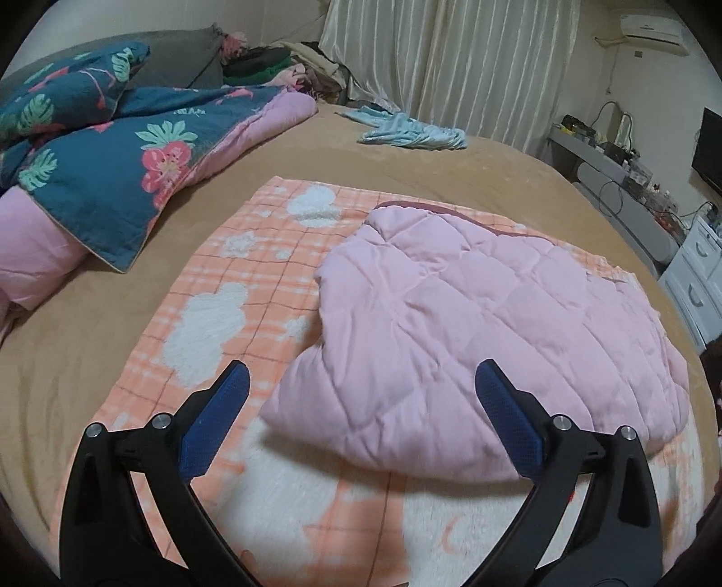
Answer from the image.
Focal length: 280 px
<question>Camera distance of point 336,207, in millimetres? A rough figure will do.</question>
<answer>475mm</answer>
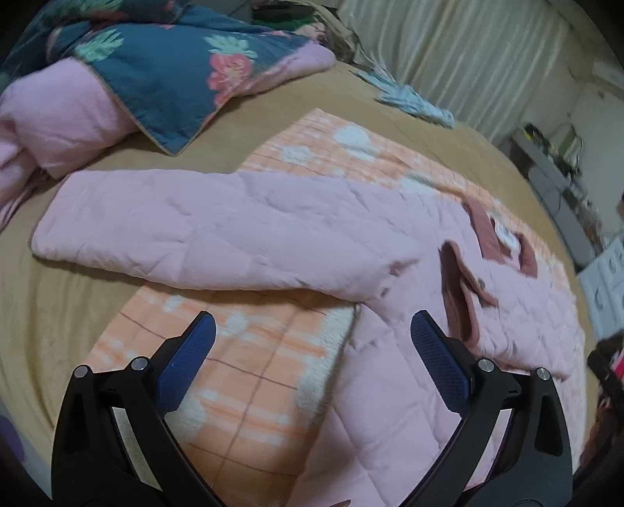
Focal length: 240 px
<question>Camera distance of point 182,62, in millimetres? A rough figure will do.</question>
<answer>269mm</answer>
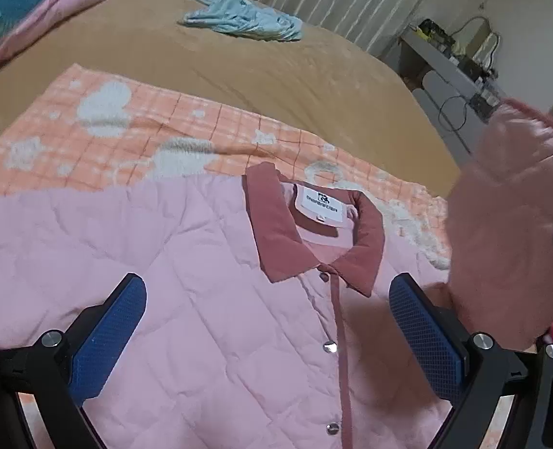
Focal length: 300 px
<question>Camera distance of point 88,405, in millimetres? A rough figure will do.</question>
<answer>174mm</answer>
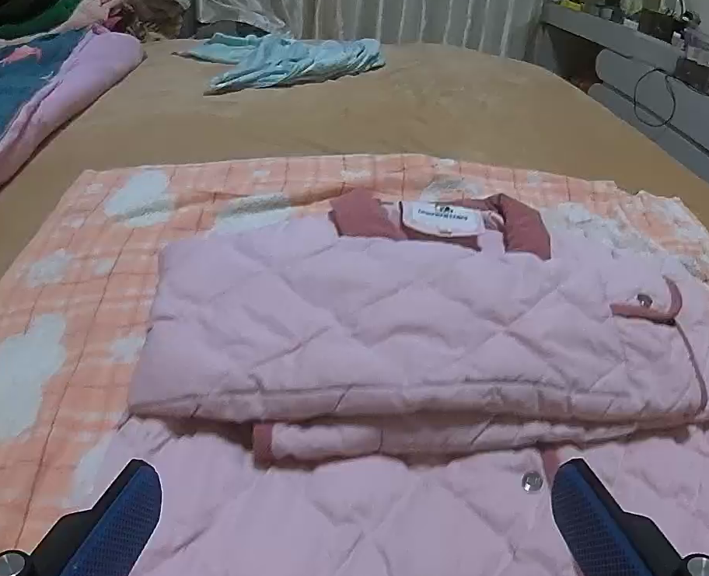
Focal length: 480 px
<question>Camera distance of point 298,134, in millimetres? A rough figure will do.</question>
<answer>755mm</answer>
